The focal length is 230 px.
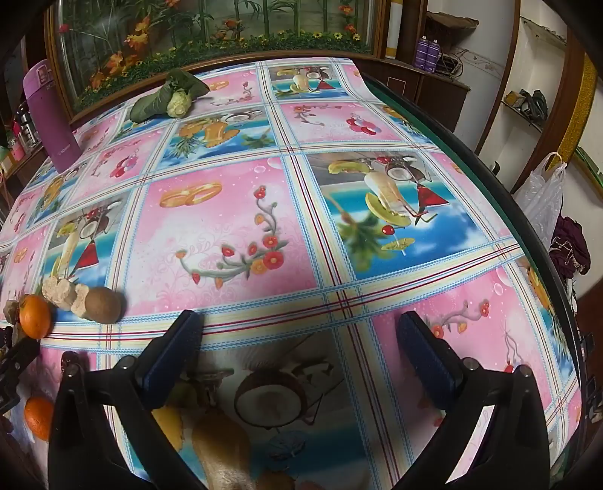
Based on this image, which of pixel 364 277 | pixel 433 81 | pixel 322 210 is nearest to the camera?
pixel 364 277

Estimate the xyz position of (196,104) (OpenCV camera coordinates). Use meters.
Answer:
(-0.168, -0.237, 0.301)

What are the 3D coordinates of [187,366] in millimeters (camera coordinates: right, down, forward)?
(-56, 59, 96)

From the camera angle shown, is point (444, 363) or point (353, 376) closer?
point (444, 363)

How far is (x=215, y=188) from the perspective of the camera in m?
0.17

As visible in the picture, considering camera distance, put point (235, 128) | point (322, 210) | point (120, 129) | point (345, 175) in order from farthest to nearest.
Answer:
point (120, 129), point (235, 128), point (345, 175), point (322, 210)

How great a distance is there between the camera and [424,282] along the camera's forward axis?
124 millimetres

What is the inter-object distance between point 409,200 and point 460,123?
150.5cm

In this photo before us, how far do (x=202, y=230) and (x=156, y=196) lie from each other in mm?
68

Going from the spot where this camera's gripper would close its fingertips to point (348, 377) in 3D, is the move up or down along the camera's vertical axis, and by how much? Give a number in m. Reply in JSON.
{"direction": "down", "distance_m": 0.024}

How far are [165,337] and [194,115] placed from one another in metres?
0.32

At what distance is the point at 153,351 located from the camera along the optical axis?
7.0cm

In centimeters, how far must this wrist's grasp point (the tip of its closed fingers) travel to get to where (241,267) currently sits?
4.3

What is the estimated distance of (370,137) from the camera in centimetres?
22.5

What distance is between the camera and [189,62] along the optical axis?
0.78 metres

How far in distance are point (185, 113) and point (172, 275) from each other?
0.919 feet

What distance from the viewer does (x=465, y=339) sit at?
0.10 meters

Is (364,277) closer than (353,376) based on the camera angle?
No

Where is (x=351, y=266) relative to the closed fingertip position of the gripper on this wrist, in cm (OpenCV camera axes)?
(2.9, -2.6, 0.2)

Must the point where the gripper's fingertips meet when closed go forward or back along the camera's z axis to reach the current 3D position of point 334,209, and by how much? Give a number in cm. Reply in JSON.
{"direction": "forward", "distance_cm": 2.8}

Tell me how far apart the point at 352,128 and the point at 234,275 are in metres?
0.21

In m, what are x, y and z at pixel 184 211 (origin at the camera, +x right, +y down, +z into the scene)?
(-0.085, -0.027, 0.156)

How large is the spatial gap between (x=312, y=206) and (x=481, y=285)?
132 millimetres

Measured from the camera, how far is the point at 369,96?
0.33 metres

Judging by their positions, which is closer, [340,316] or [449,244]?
[340,316]

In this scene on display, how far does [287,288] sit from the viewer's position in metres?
0.12

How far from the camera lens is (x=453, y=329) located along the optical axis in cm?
10.6
